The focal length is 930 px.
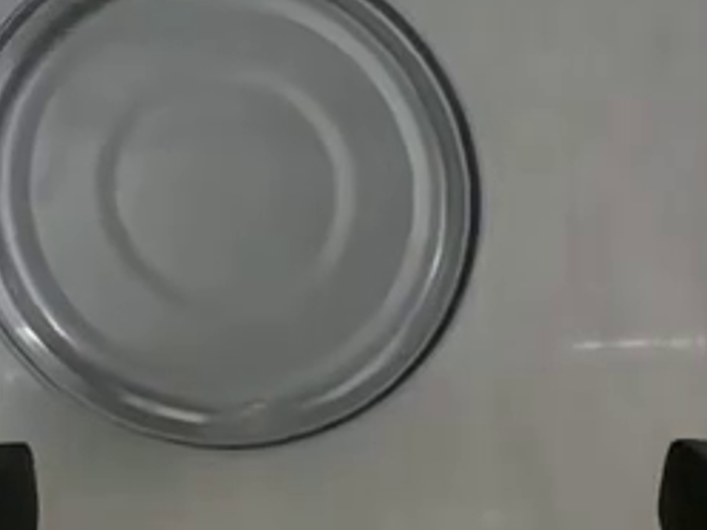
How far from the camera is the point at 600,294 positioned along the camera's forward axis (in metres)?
0.21

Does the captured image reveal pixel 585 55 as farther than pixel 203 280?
Yes

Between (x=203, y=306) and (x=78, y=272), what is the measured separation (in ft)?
0.08

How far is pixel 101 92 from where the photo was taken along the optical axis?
0.19m

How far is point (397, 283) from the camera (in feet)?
0.65

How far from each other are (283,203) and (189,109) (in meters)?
0.03

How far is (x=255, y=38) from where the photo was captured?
0.650 ft

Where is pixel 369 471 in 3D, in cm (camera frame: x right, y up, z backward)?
(0.3, -4.2, -18.7)

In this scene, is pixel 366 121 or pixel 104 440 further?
pixel 366 121

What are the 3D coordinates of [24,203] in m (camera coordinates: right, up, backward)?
(-0.065, 0.012, -0.179)

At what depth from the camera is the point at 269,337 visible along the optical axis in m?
0.19

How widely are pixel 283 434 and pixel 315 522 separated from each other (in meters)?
0.02

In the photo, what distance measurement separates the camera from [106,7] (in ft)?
0.63

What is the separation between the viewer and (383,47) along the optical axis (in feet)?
0.68

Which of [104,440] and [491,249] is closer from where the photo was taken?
[104,440]

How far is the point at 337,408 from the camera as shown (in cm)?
18.7

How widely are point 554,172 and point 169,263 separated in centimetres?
8.8

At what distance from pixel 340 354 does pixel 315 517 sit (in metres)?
0.03

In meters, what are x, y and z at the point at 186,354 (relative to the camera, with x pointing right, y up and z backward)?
(-0.033, -0.018, -0.182)

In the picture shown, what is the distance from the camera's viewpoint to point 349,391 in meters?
0.19

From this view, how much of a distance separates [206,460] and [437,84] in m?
0.10
